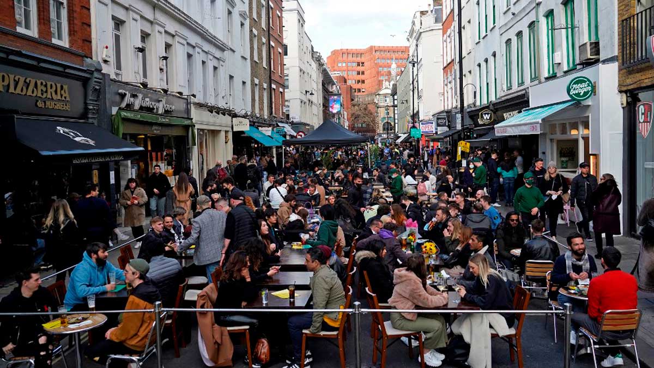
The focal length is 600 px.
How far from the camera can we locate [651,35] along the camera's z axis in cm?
1273

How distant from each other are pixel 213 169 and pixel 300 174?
7151 millimetres

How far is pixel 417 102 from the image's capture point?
73000 mm

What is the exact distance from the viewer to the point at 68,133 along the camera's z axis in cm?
1346

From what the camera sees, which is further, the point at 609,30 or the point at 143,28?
the point at 143,28

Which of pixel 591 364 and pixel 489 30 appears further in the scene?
pixel 489 30

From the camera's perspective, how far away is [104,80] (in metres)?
16.4

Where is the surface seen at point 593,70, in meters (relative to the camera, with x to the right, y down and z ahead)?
(6.92, -2.95, 15.62)

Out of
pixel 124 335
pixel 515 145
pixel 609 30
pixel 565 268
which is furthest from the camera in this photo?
pixel 515 145

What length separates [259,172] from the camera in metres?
25.0

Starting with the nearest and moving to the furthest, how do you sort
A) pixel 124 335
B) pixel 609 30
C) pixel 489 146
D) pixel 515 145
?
pixel 124 335, pixel 609 30, pixel 515 145, pixel 489 146

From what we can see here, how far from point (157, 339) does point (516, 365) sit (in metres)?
4.23

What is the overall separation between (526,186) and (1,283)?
11014 mm

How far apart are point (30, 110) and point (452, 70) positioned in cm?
3506

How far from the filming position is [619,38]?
14578 millimetres

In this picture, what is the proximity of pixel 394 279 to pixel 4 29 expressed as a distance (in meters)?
9.64

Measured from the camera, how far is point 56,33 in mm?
14508

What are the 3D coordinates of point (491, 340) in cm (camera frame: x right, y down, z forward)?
(223, 211, 812)

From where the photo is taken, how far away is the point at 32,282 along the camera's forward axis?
6.93m

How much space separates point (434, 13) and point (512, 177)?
41597 mm

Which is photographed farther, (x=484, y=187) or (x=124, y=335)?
(x=484, y=187)

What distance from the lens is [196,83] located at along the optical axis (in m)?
26.4

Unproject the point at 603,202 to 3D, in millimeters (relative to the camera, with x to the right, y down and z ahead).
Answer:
(5614, 377, 12219)
